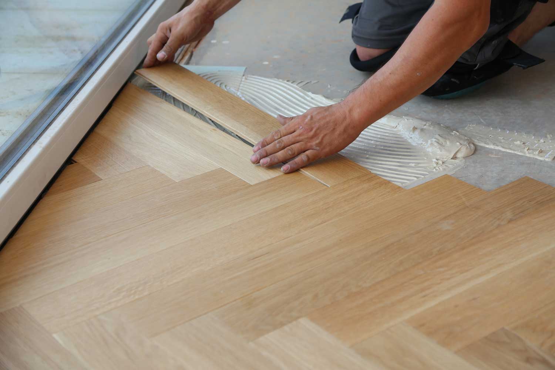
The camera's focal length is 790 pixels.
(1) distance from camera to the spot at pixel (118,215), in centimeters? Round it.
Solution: 137 centimeters
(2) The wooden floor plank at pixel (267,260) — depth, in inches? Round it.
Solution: 50 inches
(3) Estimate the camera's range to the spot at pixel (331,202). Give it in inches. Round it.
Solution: 55 inches
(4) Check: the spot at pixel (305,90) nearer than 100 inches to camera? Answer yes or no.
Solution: Yes
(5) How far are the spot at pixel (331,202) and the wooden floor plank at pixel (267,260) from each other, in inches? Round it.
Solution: 8 inches
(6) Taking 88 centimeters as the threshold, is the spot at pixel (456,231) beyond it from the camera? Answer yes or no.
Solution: Yes
